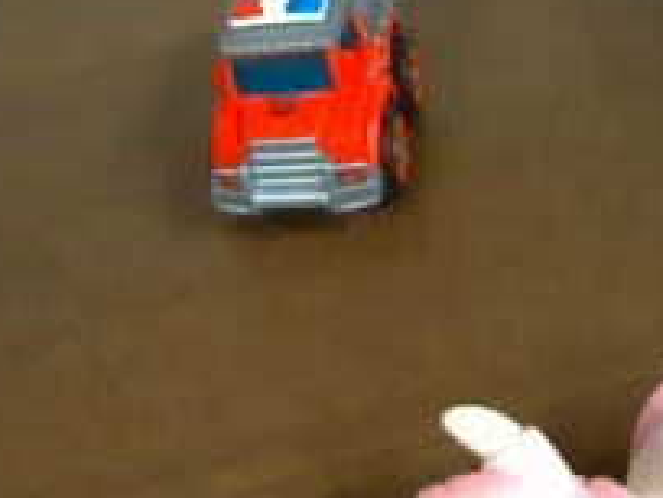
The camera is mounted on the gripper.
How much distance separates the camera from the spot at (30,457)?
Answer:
Maybe 11.9 inches.
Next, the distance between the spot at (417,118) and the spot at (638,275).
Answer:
They're about 4.3 inches apart.
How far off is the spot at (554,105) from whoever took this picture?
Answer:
Roughly 14.8 inches from the viewpoint.
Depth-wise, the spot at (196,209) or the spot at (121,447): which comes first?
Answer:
The spot at (121,447) is nearer the lens.
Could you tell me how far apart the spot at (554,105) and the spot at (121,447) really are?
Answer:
Around 7.5 inches, point to point.
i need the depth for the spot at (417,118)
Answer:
The camera is 15.2 inches from the spot at (417,118).
